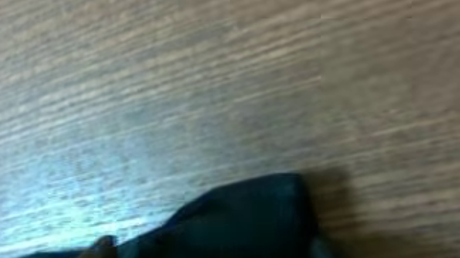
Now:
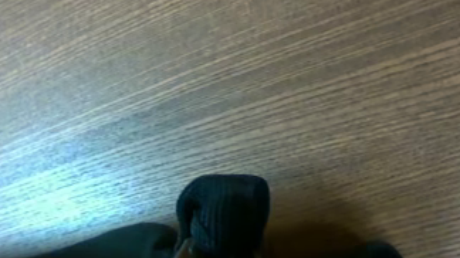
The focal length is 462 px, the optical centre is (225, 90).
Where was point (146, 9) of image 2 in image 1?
[37, 105]
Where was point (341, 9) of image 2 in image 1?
[367, 165]
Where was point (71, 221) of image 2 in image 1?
out of view
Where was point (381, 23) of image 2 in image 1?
[452, 214]
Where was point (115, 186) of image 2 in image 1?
out of view
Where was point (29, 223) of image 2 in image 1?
out of view
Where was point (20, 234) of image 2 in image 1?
out of view
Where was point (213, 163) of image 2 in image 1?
out of view
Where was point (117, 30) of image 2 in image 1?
out of view
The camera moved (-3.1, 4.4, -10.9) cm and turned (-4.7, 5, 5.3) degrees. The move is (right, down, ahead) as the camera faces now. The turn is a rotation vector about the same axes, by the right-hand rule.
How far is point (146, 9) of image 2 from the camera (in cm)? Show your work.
Match in image 1: (37, 105)
Lens distortion: small
Corrected for the turn = (37, 105) rotated by (4.7, -5, -5.3) degrees = (-11, 87)
Disparity in x = -11 - 146 = -157 px
Pixels from centre = -11 - 225 = -236 px
Depth = (focal length × move right - pixels from centre × move ahead) / disparity = (462 × (-3.1) - (-236) × (-10.9)) / (-157) = (-1432.2 - 2572.4) / (-157) = -4004.6 / (-157) = 25.5 cm
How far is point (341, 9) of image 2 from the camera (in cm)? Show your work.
Match in image 1: (367, 165)
Lens distortion: small
Corrected for the turn = (367, 165) rotated by (4.7, -5, -5.3) degrees = (327, 114)
Disparity in y = 114 - 9 = 105 px
Pixels from centre = 114 - 90 = 24 px
Depth = (focal length × move down - pixels from centre × move ahead) / disparity = (462 × 4.4 - 24 × (-10.9)) / 105 = (2032.8 - (-261.6)) / 105 = 2294.4 / 105 = 21.9 cm
